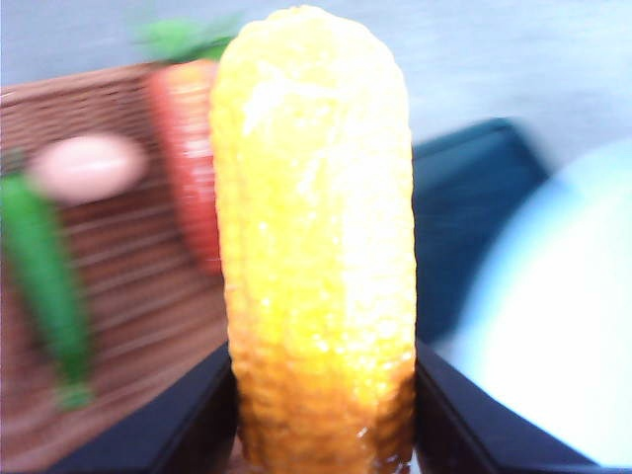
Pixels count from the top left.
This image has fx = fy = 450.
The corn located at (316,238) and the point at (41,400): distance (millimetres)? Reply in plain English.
The point at (41,400) lies at a distance from the corn located at (316,238) of about 254 millimetres.
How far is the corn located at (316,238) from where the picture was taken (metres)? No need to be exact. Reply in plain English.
In this image, the depth of the corn located at (316,238) is roughly 0.08 metres.
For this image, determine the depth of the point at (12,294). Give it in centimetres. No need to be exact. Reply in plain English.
The estimated depth of the point at (12,294) from the camera is 27 centimetres.
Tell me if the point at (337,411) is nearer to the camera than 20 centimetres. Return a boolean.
True
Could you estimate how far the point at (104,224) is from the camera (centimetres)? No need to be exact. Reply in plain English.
The z-distance from the camera to the point at (104,224) is 32 centimetres.
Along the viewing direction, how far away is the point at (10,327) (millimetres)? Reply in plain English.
The point at (10,327) sits 260 millimetres from the camera.
